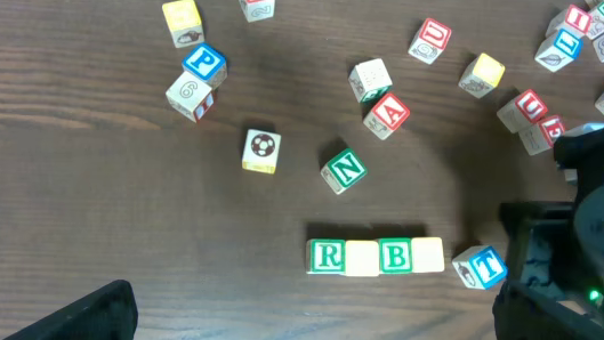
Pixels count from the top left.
Seen from the camera, pixel (199, 321) lies at a depth of 12.5 in.
Between pixel (168, 334) and pixel (375, 136), the more distant from the lens is pixel (375, 136).
From the viewpoint of this photo, pixel (433, 128) is 15.5 in away.
The camera is separated from pixel (598, 14) by 16.9 in.
The z-distance from the camera to pixel (399, 48) is 16.2 in.
The real-world distance between pixel (598, 14) and pixel (168, 334) is approximately 22.8 in.
The straight-line distance between pixel (199, 321) and pixel (85, 39) is 11.4 in.
